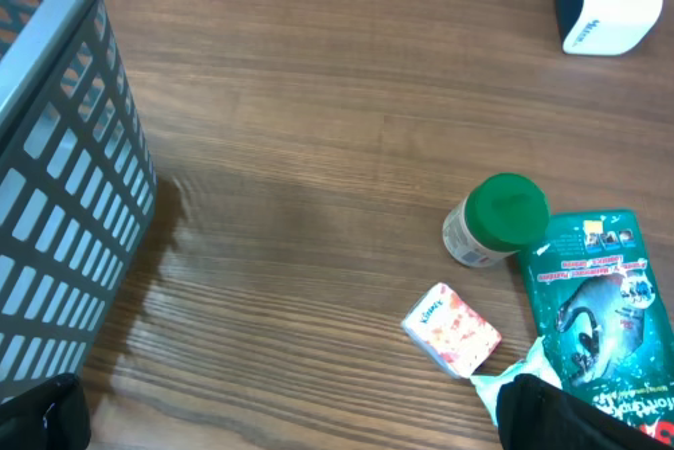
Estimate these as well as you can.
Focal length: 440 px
**Question:** How far forward must the end effector still travel before its fingertips draw level with the bottle at pixel (496, 222)? Tell me briefly.
**Answer:** Something like 26.7 cm.

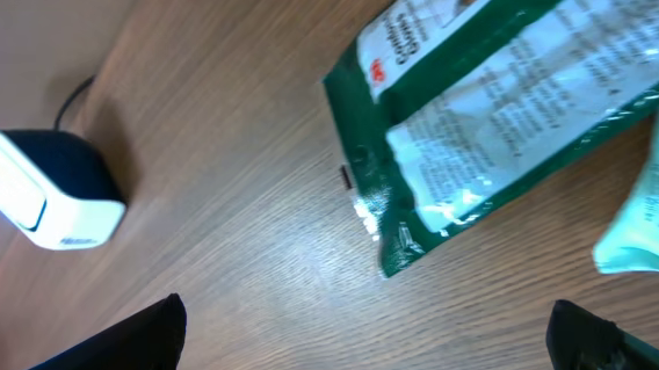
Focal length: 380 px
**Question:** How far forward must the end effector still travel before its fingertips draw level with the white scanner at pixel (62, 203)? Tell me briefly.
**Answer:** Something like 23.7 cm.

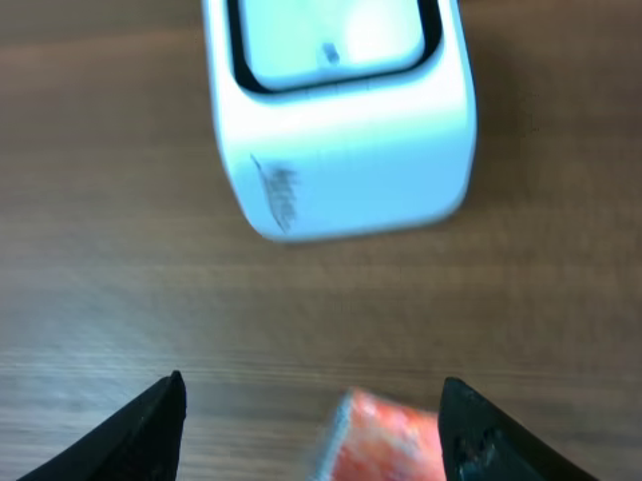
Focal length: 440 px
**Question:** How far forward must the end effector still travel before its fingertips draw level with the white scanner at pixel (344, 100)? Tell me briefly.
**Answer:** Something like 8.4 cm.

